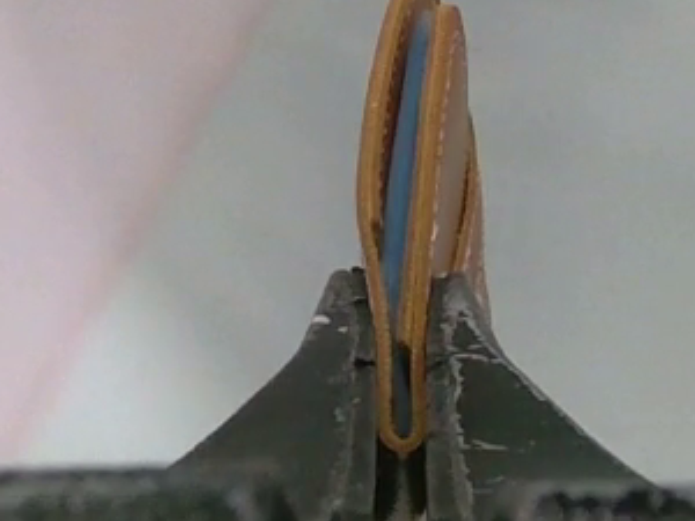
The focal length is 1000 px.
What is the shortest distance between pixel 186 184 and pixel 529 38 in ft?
1.00

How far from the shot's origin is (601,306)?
0.43 m

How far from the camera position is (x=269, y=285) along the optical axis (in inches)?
24.03

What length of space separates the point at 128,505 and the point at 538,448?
54 millimetres

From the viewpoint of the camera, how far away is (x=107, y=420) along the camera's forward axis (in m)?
0.70

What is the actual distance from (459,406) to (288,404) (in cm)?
1.6

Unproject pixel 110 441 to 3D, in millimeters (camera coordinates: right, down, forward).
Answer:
(-155, 117, 685)

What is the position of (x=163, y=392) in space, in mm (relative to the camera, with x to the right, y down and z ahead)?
(-116, 83, 658)

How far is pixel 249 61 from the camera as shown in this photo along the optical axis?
0.72m

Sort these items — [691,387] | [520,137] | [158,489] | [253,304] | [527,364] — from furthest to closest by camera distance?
1. [253,304]
2. [520,137]
3. [527,364]
4. [691,387]
5. [158,489]

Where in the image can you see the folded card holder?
[408,130]

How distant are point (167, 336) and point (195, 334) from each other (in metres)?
0.03

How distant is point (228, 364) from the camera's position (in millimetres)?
617

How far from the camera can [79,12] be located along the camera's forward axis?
25.98 inches

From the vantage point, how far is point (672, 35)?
44.1 centimetres

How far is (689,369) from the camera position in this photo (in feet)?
1.27

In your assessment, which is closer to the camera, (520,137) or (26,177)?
(520,137)

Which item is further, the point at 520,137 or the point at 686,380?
the point at 520,137
